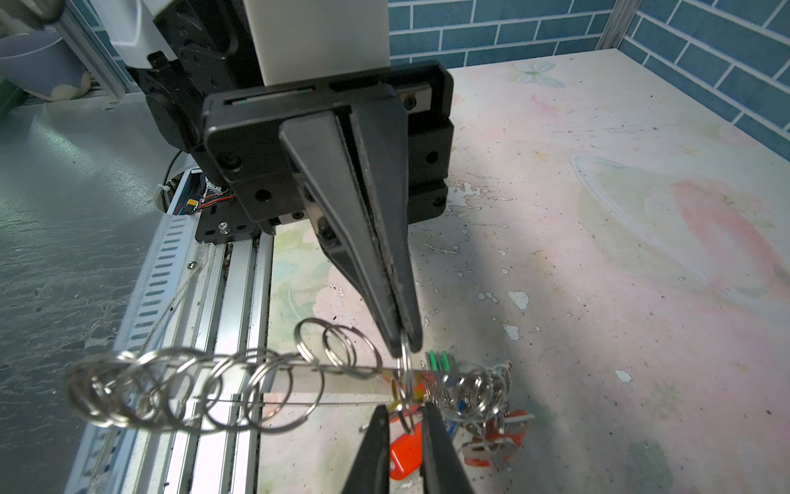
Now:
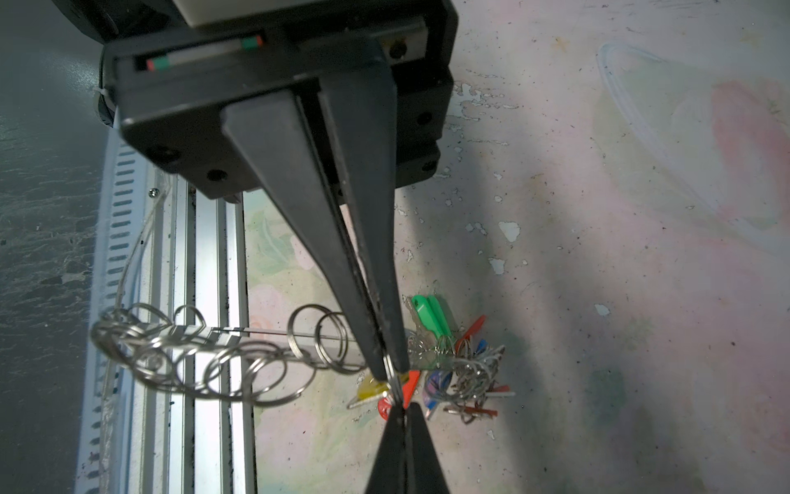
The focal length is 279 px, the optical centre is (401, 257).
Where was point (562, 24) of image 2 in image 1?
[539, 143]
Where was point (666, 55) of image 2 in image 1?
[626, 163]
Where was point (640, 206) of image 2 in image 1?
[636, 277]
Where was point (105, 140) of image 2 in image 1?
[158, 223]
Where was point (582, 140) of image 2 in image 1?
[571, 223]
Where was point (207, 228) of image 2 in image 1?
[234, 297]
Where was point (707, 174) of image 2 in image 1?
[688, 250]
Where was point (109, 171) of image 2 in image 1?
[154, 248]
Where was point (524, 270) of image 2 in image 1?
[538, 336]
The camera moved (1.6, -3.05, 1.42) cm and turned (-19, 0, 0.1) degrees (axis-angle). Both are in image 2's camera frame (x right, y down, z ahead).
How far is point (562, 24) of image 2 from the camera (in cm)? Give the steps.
Match in image 1: (539, 143)
Lens distortion: small, but non-square pixels can throw off triangulation
Depth ~ 33.0 cm
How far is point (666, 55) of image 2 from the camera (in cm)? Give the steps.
Match in image 1: (626, 163)
Lens distortion: small, but non-square pixels can throw off triangulation
Depth ~ 31.6 cm
